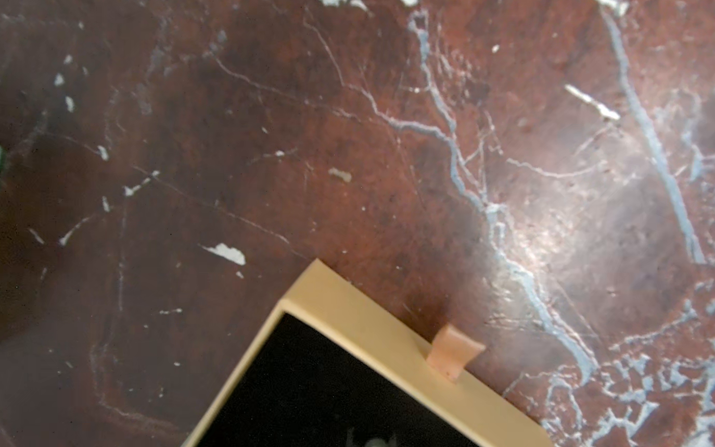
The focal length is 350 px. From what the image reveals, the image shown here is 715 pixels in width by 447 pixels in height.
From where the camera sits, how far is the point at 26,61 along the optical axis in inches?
4.15

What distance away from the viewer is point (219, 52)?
9.7 cm

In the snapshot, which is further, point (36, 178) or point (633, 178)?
point (36, 178)

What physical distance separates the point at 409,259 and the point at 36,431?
0.515 feet

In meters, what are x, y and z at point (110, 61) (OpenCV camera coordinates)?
(-0.067, -0.041, 0.102)

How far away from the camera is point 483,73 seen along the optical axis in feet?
0.289

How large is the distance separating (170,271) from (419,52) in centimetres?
9.4

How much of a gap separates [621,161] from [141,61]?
12.8 cm

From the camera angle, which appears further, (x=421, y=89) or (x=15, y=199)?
(x=15, y=199)

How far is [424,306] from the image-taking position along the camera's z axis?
0.334 ft

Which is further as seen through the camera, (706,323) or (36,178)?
(36,178)

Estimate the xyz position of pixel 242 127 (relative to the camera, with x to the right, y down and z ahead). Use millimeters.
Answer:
(-31, -24, 100)

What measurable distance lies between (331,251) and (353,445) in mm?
49

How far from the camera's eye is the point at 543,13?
84mm

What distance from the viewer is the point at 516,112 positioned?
0.290 feet

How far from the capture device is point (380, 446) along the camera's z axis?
0.284 ft

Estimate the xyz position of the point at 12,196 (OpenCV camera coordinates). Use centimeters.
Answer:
(-10.7, -0.7, 11.5)

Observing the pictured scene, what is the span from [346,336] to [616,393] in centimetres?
8.7

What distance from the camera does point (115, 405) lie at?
126 millimetres

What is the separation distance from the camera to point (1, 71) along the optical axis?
10.7 cm

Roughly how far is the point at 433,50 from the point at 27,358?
6.54 inches
